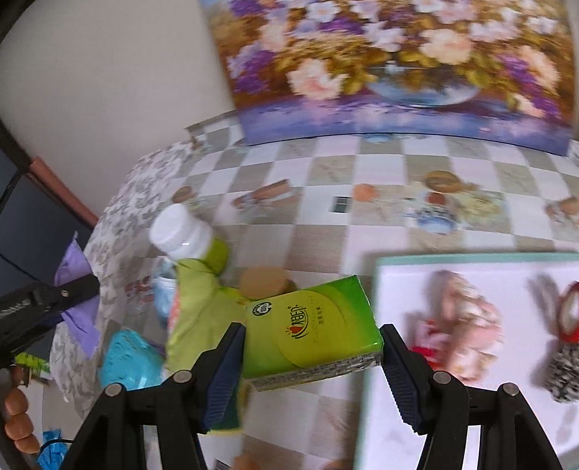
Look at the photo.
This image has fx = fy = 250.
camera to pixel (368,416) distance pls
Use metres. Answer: 0.151
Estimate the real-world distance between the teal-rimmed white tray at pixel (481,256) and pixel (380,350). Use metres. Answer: 0.169
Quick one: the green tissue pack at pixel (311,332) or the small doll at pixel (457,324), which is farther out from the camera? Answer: small doll
